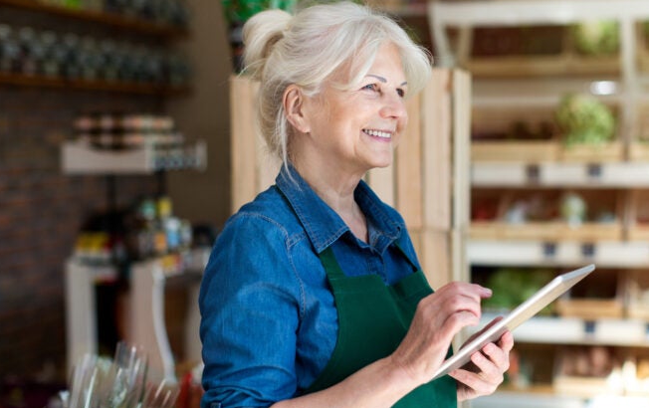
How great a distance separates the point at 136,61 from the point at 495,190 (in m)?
2.49

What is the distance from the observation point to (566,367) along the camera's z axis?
487 cm

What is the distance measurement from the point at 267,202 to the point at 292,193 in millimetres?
56

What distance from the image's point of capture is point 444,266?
2431 mm

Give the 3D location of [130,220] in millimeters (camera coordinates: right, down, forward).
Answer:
(-1059, 90, 4825)

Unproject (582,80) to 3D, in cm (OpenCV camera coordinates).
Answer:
(154, -74, 523)

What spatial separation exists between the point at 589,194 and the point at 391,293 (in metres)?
3.87

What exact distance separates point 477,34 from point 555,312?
1746mm

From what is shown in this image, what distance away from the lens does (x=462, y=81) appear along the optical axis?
245 centimetres

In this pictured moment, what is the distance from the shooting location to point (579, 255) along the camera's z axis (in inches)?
186

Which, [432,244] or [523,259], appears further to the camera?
[523,259]

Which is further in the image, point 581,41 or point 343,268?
point 581,41

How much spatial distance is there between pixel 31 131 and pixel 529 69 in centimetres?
294

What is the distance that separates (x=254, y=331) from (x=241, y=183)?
1184 mm

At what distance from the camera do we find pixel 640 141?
475 cm

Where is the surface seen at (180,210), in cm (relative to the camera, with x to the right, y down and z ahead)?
(-110, 5, 675)

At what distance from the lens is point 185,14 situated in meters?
6.50

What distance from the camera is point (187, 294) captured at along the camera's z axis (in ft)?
17.7

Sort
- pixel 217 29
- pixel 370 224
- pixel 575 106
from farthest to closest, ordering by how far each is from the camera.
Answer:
pixel 217 29 > pixel 575 106 > pixel 370 224

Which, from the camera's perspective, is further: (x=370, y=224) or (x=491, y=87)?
(x=491, y=87)

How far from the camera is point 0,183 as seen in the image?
194 inches

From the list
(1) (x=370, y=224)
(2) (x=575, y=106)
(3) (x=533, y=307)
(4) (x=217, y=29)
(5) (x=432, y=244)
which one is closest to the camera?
(3) (x=533, y=307)

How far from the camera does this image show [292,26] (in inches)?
57.9
